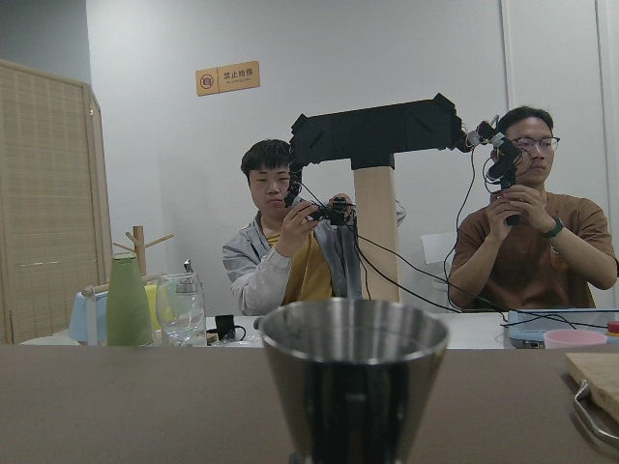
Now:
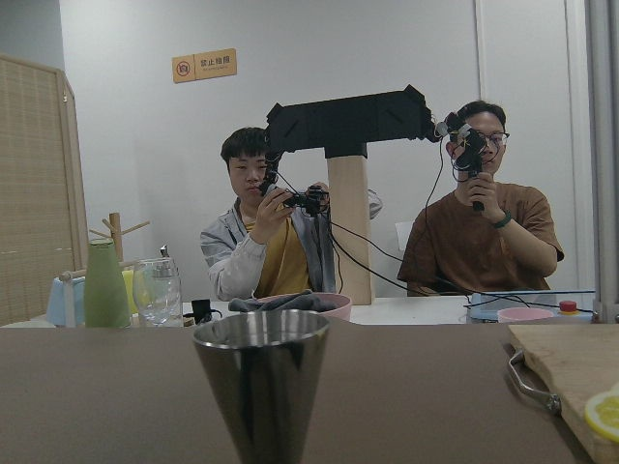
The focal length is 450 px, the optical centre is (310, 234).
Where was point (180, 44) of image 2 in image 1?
[203, 58]
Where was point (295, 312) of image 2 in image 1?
moved
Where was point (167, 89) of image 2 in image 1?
[191, 102]
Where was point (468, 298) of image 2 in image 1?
[504, 316]
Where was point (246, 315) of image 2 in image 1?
moved
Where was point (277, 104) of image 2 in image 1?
[301, 115]
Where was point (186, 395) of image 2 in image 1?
[213, 430]
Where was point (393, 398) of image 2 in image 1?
[445, 440]
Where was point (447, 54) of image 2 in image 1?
[473, 63]
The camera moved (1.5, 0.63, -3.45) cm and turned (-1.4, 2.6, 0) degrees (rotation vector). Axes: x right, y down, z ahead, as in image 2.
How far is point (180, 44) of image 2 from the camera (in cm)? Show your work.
Match in image 1: (203, 58)
Lens distortion: small
Without the rotation = (203, 58) rotated by (1.4, -2.6, 0) degrees = (180, 43)
Shift in y = 43 - 44 = -1 px, too small to triangulate
Depth by eye ~ 259.9 cm
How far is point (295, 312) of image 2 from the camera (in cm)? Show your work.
Match in image 1: it moved, so can't triangulate
Depth by eye ~ 17.1 cm
